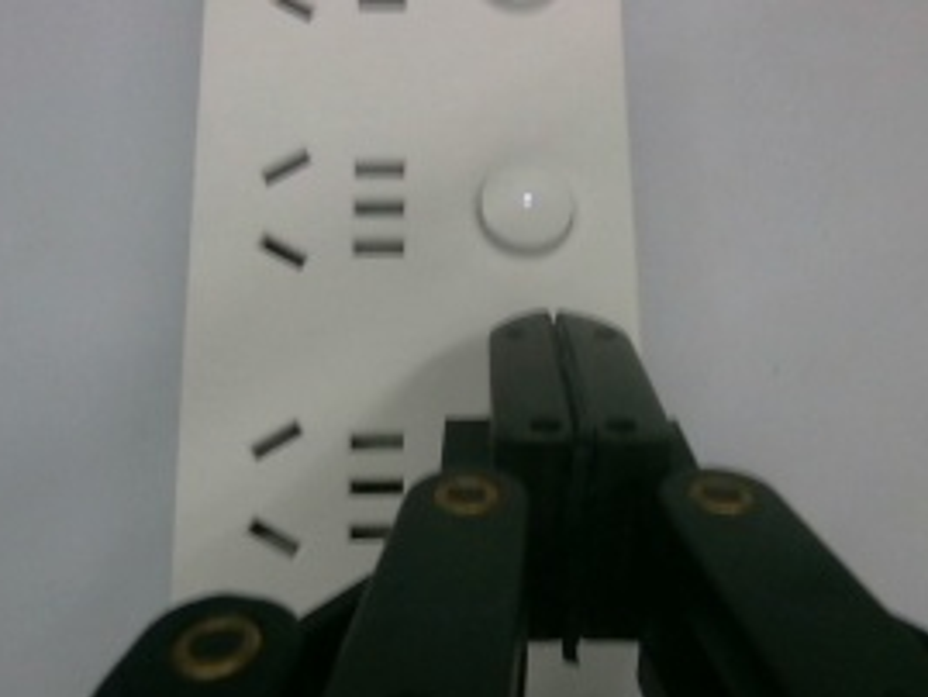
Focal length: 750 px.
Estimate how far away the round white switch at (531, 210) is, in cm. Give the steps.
Actual size ≈ 1.5 cm
Edge pixels: (477, 210), (574, 210)
Size in the image = 574 - 477 = 97 px
Distance = focal length · actual size / size in the image = 750 · 1.5 / 97 = 11.6 cm
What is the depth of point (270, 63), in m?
0.12
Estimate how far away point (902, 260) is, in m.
0.15
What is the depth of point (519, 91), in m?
0.12
